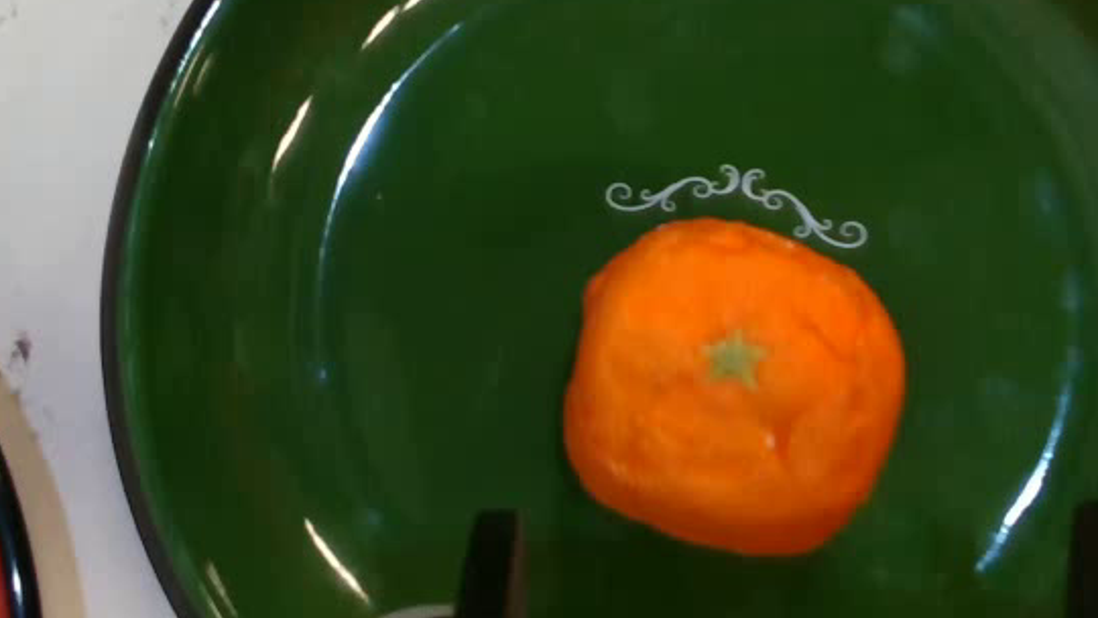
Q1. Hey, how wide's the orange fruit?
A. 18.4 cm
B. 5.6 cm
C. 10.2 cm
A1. B

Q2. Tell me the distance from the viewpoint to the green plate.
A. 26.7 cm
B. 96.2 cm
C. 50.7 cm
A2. A

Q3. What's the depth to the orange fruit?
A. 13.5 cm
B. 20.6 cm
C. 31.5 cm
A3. B

